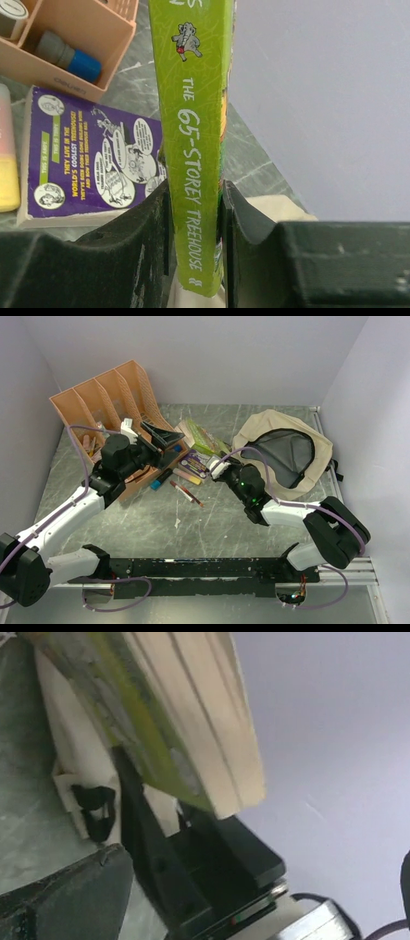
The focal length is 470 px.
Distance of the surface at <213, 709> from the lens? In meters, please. 0.182
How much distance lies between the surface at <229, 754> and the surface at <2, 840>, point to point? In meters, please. 0.304
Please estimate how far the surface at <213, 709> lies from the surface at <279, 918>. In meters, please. 0.141
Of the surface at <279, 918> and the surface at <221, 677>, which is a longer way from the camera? surface at <279, 918>
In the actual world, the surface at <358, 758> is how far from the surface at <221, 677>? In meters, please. 0.613
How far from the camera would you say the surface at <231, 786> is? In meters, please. 0.203
